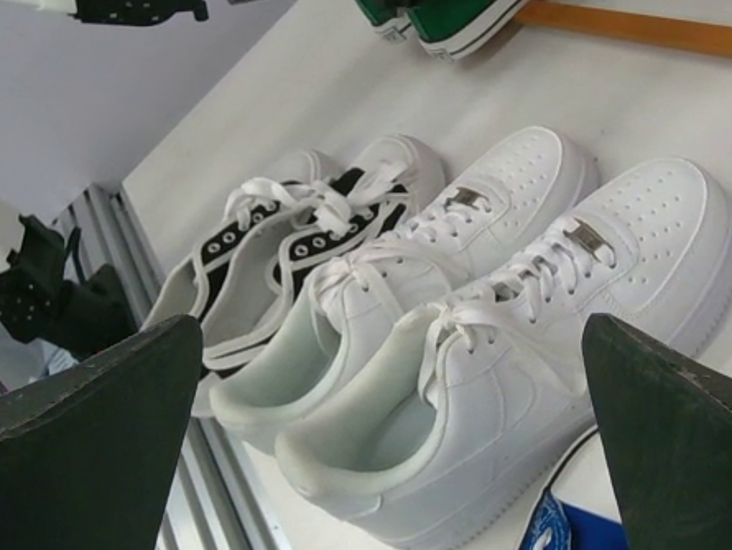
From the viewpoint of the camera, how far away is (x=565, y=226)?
0.344m

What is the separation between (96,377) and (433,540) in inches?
11.40

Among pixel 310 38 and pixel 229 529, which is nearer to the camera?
pixel 229 529

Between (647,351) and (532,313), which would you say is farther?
(532,313)

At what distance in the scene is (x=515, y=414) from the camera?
1.020ft

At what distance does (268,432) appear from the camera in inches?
14.25

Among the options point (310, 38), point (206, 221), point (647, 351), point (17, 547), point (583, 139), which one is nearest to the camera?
point (17, 547)

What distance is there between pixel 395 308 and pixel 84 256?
58.2 centimetres

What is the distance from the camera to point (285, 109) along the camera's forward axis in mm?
716

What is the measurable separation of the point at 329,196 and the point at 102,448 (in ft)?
1.246

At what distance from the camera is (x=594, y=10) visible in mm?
489

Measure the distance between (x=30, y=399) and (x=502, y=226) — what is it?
1.060ft

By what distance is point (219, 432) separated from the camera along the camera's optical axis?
20.78 inches

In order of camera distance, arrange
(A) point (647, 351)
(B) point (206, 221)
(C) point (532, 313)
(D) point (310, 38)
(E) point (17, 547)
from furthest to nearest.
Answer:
(D) point (310, 38) → (B) point (206, 221) → (C) point (532, 313) → (A) point (647, 351) → (E) point (17, 547)

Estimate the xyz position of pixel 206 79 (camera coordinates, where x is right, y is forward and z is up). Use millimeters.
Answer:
(-224, 909, 275)

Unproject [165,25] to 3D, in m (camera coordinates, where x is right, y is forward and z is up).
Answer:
(-0.265, 0.851, 0.330)

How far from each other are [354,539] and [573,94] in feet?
1.159

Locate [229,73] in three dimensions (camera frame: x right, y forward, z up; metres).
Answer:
(-0.179, 0.845, 0.265)

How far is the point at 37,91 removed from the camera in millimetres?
821

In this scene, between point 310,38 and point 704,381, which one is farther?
point 310,38

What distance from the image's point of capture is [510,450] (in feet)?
1.053

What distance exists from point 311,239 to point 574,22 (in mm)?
273

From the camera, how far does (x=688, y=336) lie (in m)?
0.334
